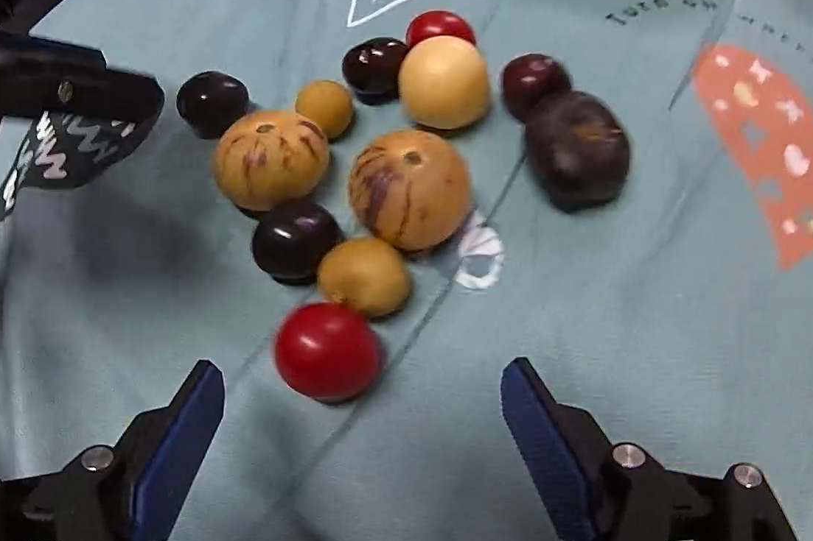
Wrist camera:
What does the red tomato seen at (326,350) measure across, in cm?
~3.1 cm

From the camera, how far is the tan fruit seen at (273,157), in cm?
~15.6 cm

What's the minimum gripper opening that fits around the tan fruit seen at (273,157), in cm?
~4.4 cm

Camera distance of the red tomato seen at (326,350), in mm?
~125 mm

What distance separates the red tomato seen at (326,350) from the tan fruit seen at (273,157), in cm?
~7.1 cm

